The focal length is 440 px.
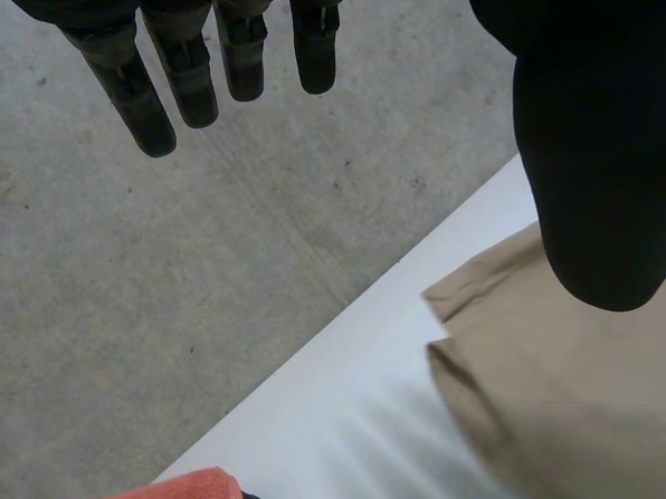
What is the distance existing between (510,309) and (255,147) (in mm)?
423

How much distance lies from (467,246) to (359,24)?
15.63 inches

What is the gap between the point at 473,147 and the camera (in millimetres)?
737

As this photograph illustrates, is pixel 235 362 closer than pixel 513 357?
No

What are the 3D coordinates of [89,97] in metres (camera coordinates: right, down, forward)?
(-0.318, -0.199, 0.564)

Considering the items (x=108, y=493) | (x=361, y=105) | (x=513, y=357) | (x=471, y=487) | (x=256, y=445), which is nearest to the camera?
(x=471, y=487)

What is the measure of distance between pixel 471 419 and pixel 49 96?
60.7 centimetres

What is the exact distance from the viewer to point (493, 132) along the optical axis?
29.52 inches

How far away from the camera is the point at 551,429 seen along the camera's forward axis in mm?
234

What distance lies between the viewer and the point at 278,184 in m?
0.64

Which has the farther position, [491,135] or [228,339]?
[491,135]

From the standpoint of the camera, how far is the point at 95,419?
1.831ft

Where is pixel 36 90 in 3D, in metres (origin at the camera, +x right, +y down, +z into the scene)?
(-0.377, -0.202, 0.546)

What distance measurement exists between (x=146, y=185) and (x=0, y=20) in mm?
264

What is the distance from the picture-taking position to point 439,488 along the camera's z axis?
247 mm

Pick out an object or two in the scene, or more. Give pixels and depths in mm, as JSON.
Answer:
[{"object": "khaki cloth", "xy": [561, 412], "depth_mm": 239}]

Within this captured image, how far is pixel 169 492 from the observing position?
30.2 centimetres

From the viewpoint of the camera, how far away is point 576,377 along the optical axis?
25.2 cm
